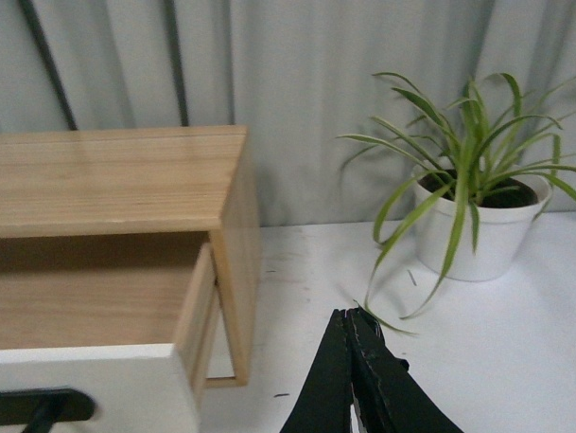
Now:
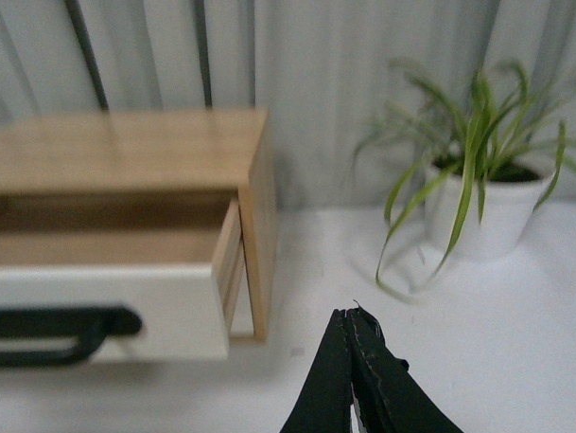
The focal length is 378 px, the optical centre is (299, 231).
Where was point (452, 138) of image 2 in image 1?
[444, 154]
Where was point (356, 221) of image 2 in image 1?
[343, 238]
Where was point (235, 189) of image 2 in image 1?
[207, 232]
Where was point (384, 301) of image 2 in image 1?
hidden
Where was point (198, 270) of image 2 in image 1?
[156, 349]
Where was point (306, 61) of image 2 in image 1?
[289, 72]
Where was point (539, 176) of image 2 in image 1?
[534, 195]
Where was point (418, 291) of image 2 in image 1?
[409, 317]
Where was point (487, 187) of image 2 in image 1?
[481, 210]
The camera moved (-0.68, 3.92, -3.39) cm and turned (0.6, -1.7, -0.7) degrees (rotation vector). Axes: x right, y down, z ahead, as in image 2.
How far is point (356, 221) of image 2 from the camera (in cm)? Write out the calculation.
In image 1: (343, 238)
Lens distortion: small
With the camera's turn undone = (343, 238) rotated by (-0.6, 1.7, 0.7) degrees = (354, 243)
Disparity in y = 243 - 221 = 22 px
Pixels from centre = 243 - 231 = 12 px
Depth = (focal length · move down - pixels from centre · move ahead) / disparity = (378 · 3.92 - 12 · (-3.39)) / 22 = (1481.76 - (-40.68)) / 22 = 1522.44 / 22 = 69.2 cm
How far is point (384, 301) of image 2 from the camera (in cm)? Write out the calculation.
In image 1: hidden, so can't triangulate
Depth ≈ 50.5 cm
